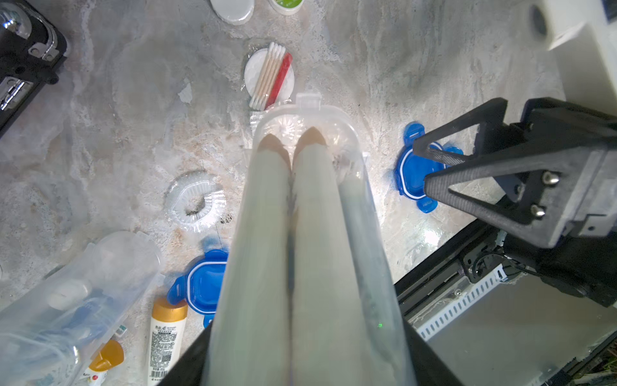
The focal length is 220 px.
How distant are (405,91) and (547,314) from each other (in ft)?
1.928

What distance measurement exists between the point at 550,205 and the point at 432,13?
0.283 m

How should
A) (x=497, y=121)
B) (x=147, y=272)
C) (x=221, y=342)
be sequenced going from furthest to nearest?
1. (x=147, y=272)
2. (x=497, y=121)
3. (x=221, y=342)

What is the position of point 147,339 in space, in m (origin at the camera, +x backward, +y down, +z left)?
(-0.301, 0.196, 0.230)

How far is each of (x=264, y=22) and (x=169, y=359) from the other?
42.6 cm

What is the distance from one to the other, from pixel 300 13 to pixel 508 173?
0.856 ft

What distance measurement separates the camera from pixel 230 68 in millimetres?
255

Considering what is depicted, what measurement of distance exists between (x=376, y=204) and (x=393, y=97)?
0.146m

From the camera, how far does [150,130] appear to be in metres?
0.249

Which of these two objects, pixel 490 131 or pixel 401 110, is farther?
pixel 401 110

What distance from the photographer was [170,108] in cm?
24.9

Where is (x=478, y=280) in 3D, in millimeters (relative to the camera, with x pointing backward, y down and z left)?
(-407, 153, -316)

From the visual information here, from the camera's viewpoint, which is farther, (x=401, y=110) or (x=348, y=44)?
(x=401, y=110)

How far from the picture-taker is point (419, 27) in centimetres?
29.7

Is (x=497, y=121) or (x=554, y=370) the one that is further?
(x=554, y=370)

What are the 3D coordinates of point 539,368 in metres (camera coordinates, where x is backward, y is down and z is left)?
(-0.533, 0.401, -0.565)

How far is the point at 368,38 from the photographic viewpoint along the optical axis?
0.285m

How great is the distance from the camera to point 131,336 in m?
0.294

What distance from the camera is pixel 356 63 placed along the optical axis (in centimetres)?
28.8

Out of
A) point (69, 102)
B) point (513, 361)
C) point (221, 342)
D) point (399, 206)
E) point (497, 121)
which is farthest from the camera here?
point (513, 361)

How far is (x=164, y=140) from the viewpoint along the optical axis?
254 millimetres

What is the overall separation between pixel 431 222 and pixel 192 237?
37.5cm

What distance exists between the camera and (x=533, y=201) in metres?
0.141
